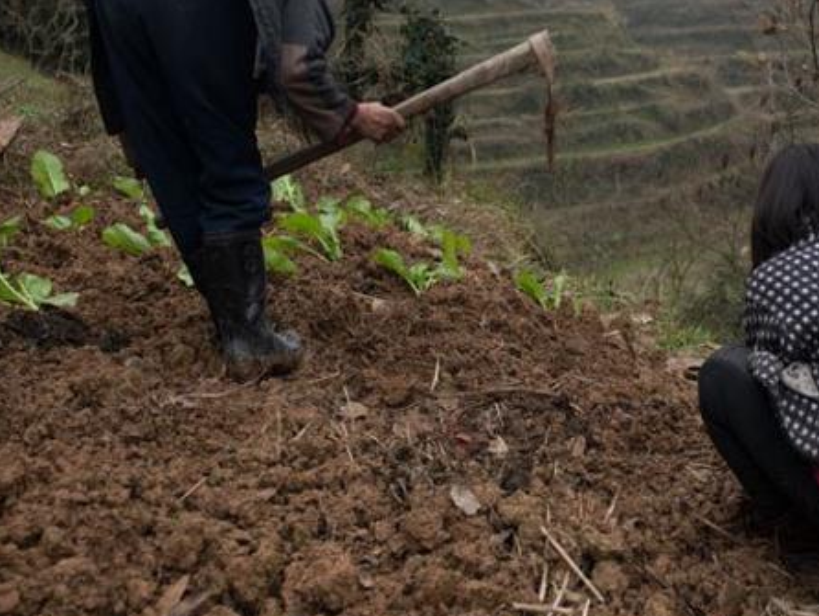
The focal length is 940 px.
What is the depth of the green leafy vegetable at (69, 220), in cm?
390.4
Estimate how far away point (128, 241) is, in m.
3.64
